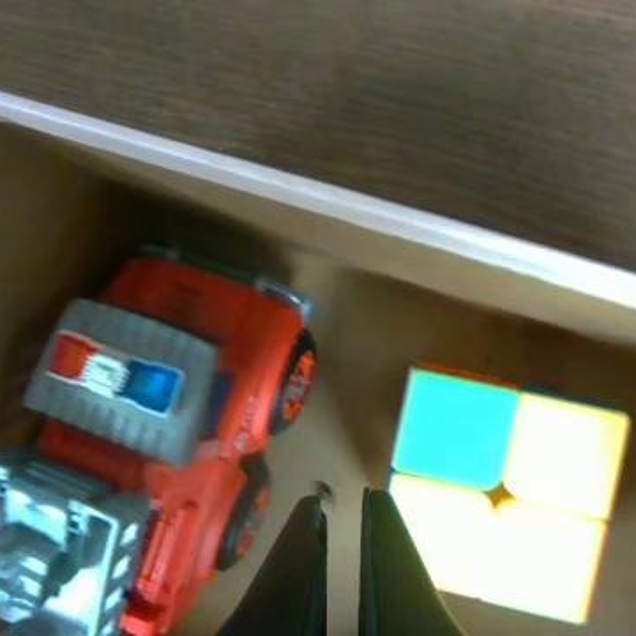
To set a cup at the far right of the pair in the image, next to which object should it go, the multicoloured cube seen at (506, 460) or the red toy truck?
the multicoloured cube
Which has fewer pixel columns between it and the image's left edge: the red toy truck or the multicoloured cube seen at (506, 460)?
the red toy truck
